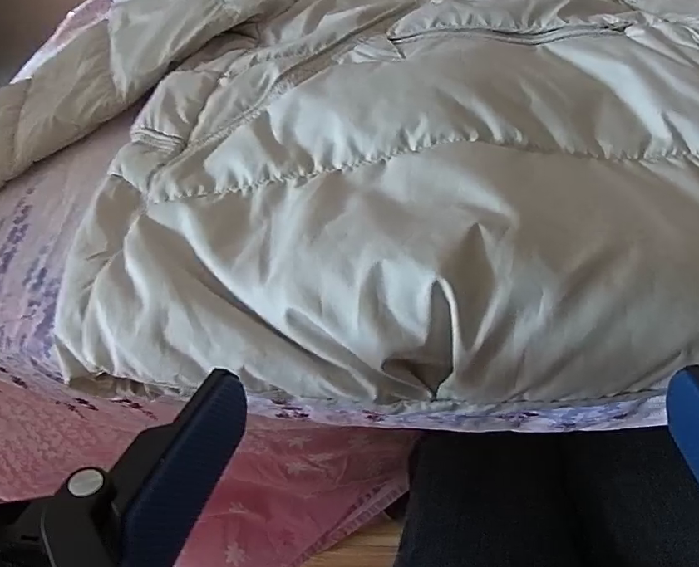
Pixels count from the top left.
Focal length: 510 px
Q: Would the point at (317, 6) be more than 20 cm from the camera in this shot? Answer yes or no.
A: Yes
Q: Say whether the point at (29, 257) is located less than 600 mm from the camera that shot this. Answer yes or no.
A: Yes
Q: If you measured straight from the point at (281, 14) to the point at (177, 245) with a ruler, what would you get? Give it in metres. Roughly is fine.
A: Around 0.21 m
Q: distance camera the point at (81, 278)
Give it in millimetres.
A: Around 190 mm
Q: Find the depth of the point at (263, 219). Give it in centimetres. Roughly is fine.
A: Around 18 cm
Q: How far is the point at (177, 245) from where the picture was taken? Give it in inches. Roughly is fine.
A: Around 7 in
